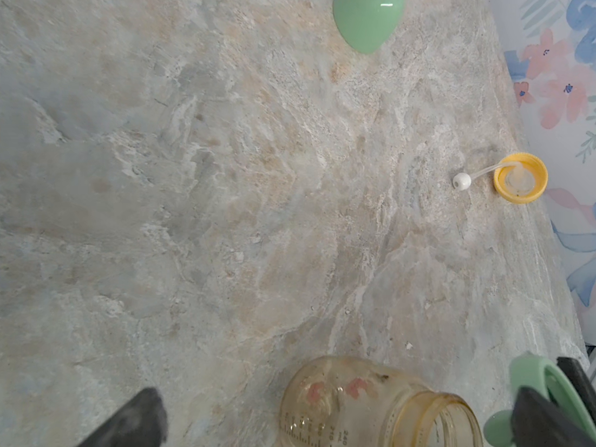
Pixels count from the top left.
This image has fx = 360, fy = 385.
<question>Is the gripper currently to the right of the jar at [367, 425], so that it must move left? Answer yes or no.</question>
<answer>No</answer>
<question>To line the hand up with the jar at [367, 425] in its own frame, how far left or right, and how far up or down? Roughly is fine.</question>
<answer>You'd move 1 centimetre to the right and 8 centimetres down.</answer>
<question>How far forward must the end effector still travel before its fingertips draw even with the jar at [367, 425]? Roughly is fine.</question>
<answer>Around 5 centimetres to go.</answer>
